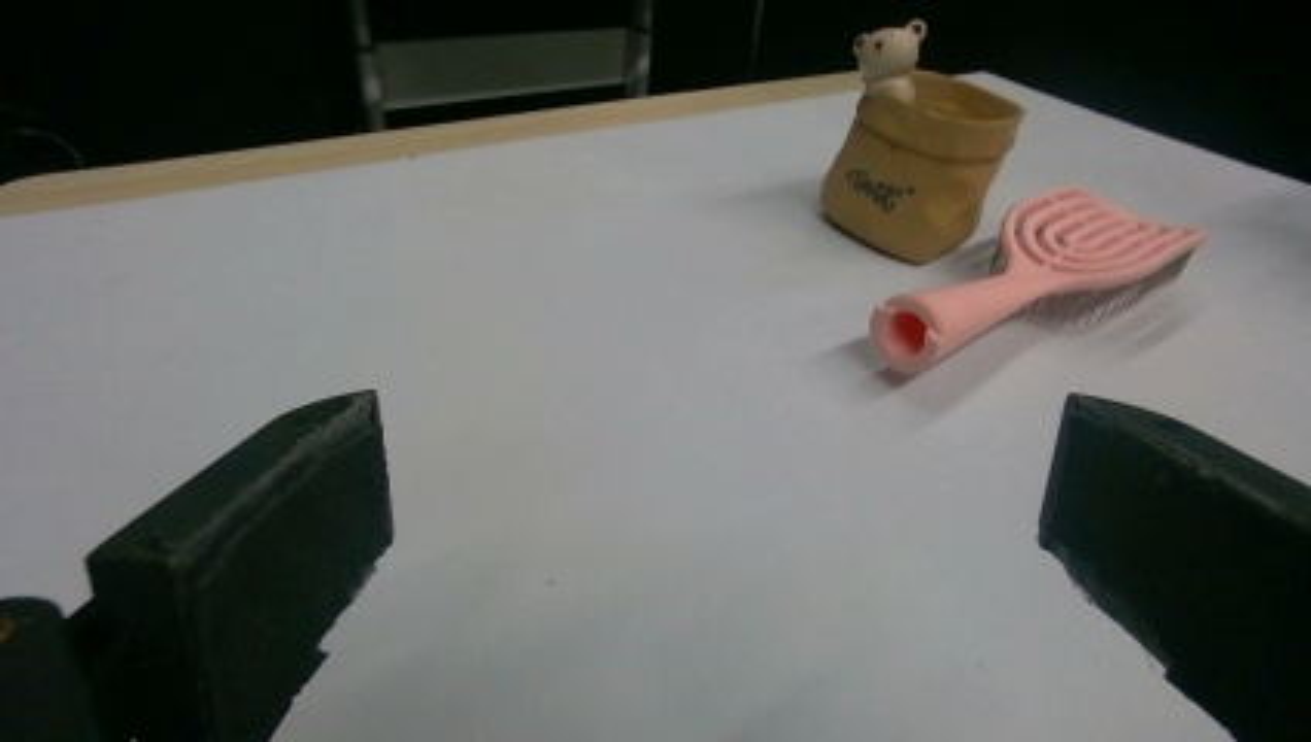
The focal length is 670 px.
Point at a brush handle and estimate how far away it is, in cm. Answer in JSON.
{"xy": [926, 323], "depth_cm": 25.2}
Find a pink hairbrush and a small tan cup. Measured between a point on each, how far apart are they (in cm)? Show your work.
Pink hairbrush: pixel (1086, 255), depth ~ 31.6 cm
Small tan cup: pixel (926, 146), depth ~ 31.9 cm
Difference in the image plane ~ 9.1 cm
Depth difference = 31.9 - 31.6 = 0.3 cm
Distance = sqrt(difference in the image plane**2 + depth difference**2) = sqrt(9.1**2 + 0.3**2) = 9.1 cm
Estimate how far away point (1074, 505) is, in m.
0.083
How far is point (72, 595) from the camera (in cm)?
17.1
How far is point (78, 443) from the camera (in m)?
0.208
